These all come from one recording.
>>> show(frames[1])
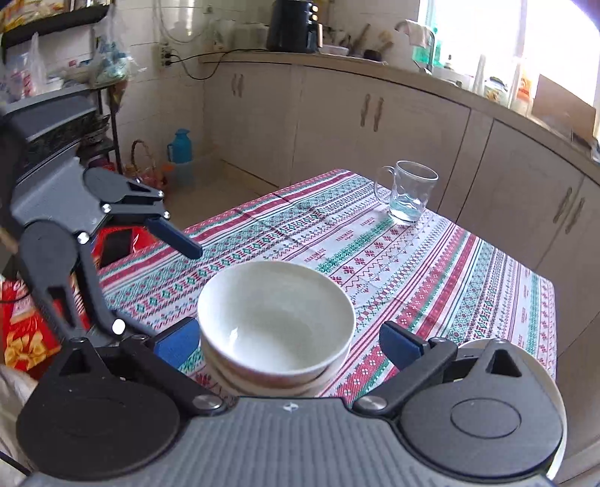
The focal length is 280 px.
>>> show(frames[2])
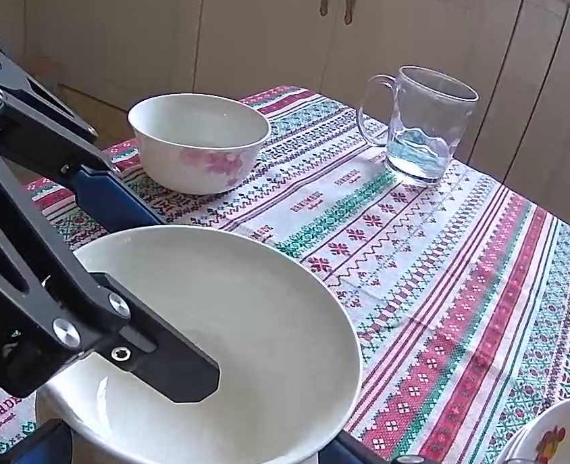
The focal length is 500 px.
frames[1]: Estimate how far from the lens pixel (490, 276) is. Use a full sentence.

The scene depth at pixel (490, 276) is 38.1 cm.

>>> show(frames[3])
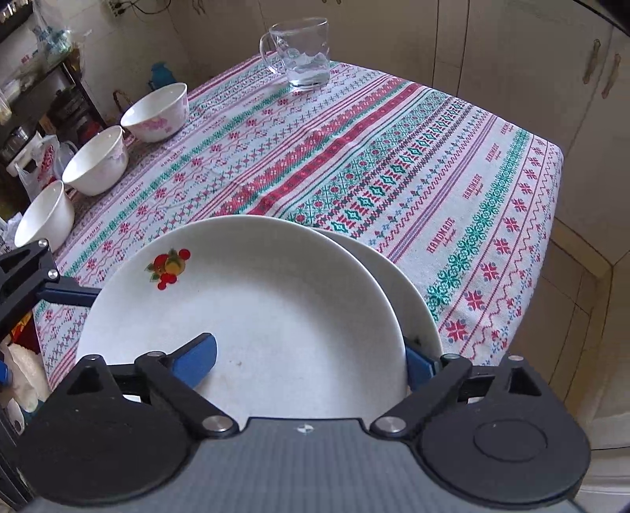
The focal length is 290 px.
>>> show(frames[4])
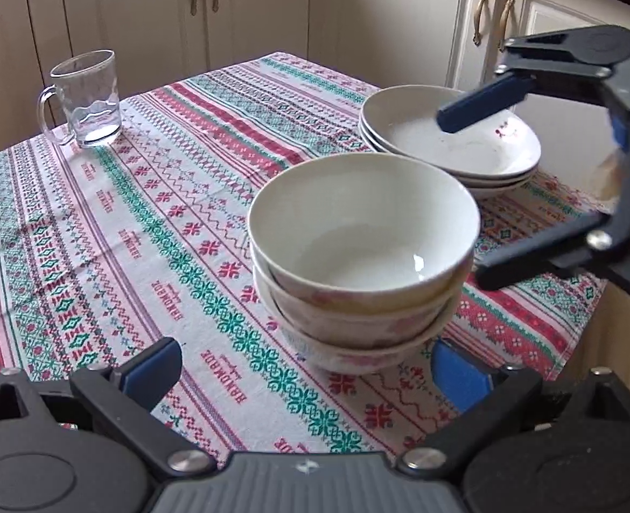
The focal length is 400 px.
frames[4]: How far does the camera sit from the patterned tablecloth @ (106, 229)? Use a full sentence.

Along the camera's viewing axis, the patterned tablecloth @ (106, 229) is 30.5 cm out.

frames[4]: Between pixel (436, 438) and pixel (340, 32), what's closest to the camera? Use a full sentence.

Checking pixel (436, 438) against pixel (340, 32), the one with less depth is pixel (436, 438).

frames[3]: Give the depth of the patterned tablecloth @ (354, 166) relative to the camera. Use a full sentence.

The distance from the camera to the patterned tablecloth @ (354, 166) is 26.5 cm.

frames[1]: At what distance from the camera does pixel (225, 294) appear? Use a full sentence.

From the lens, pixel (225, 294) is about 21.0 cm away.

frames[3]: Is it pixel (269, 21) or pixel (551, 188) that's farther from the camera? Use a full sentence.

Comparing pixel (551, 188) and pixel (269, 21), the more distant object is pixel (269, 21).

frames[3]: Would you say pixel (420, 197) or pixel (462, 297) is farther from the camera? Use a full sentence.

When pixel (420, 197) and pixel (462, 297) are compared by camera distance, the farther is pixel (420, 197).

